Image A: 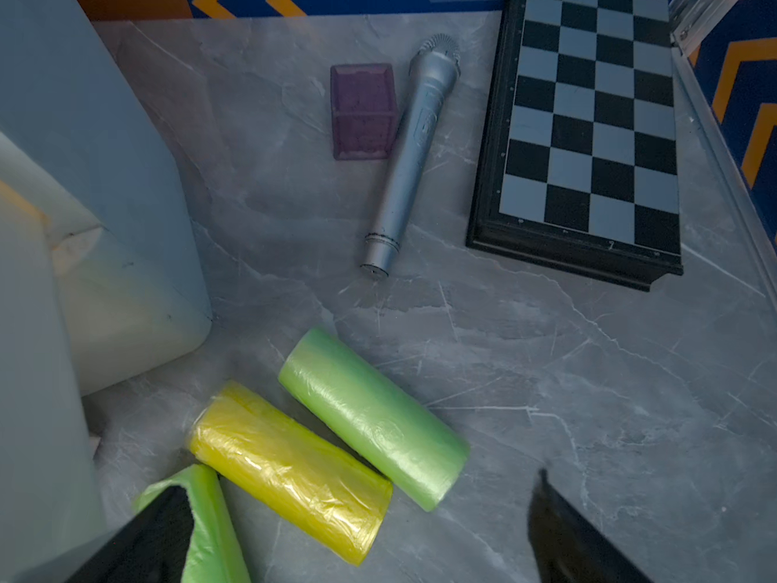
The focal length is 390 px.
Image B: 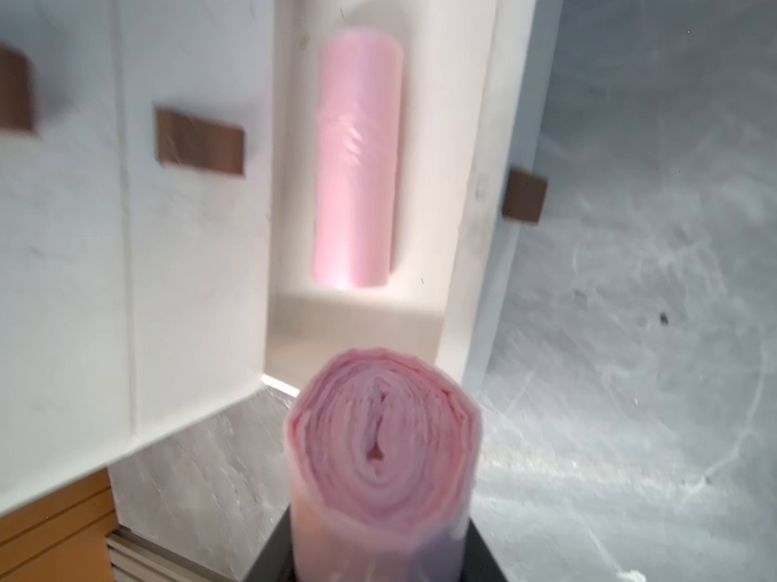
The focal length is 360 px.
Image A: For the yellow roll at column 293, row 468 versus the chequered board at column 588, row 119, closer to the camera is the yellow roll.
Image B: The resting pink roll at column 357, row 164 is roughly 1.8 inches across.
